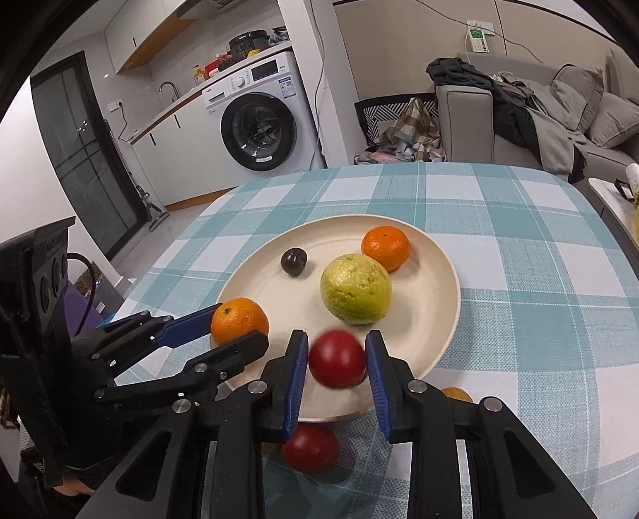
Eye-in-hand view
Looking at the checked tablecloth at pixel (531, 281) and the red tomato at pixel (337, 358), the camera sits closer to the red tomato.
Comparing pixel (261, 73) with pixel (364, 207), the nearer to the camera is pixel (364, 207).
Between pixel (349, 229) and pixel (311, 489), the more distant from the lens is pixel (349, 229).
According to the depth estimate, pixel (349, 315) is 0.159 meters from the camera.
